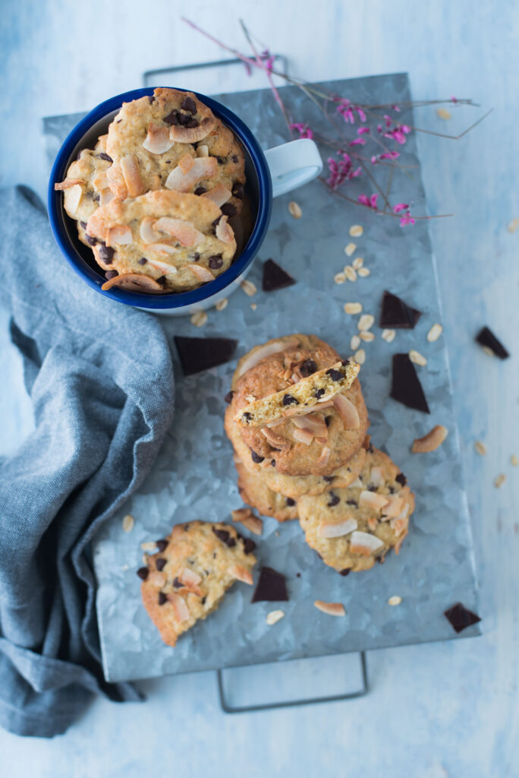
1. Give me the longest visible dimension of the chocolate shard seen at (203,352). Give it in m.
The object referred to as the chocolate shard seen at (203,352) is roughly 0.028 meters long.
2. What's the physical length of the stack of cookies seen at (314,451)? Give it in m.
In the real world, the longest dimension of the stack of cookies seen at (314,451) is about 0.115 meters.
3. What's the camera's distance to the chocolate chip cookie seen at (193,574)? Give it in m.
Seen from the camera, the chocolate chip cookie seen at (193,574) lies at a depth of 0.440 meters.
